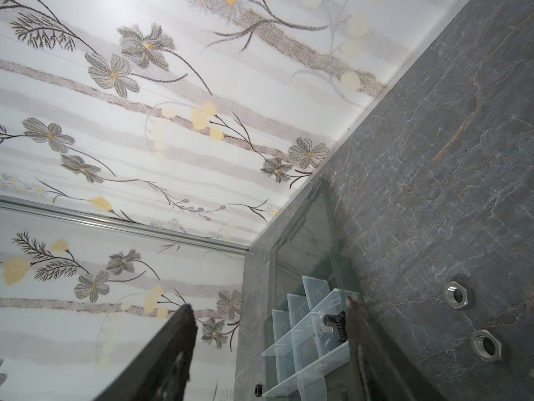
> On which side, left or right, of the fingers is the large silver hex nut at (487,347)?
right
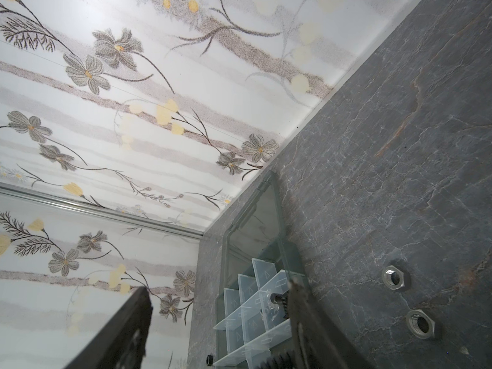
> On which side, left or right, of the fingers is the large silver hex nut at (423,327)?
right
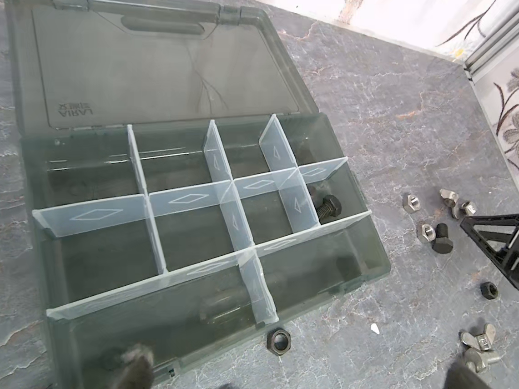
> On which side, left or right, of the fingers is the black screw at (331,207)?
right
